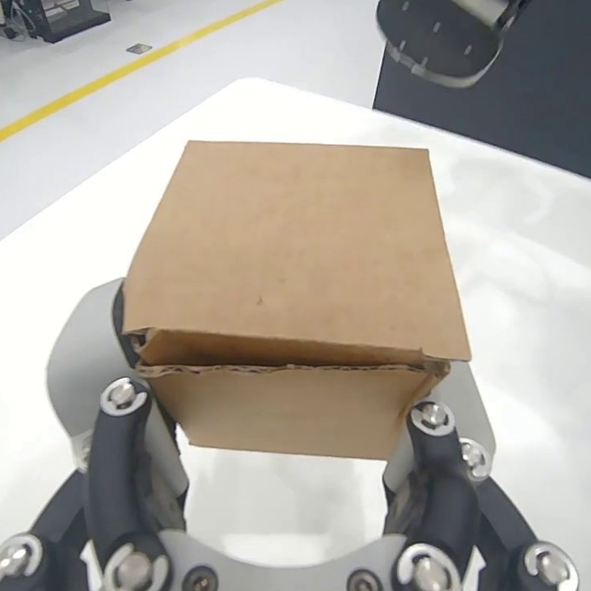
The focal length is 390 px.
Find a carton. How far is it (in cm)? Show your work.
Position in the image: (296, 272)
Opposite edges: (122, 293), (461, 306)
Apparent size = √((461 − 122)² + (306 − 293)²) = 339 px
Actual size ≈ 8.1 cm
Distance = focal length × actual size / apparent size = 390 × 8.1 / 339 = 9.3 cm
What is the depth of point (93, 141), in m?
1.60
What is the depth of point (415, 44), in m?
0.18
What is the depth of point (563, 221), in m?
0.38
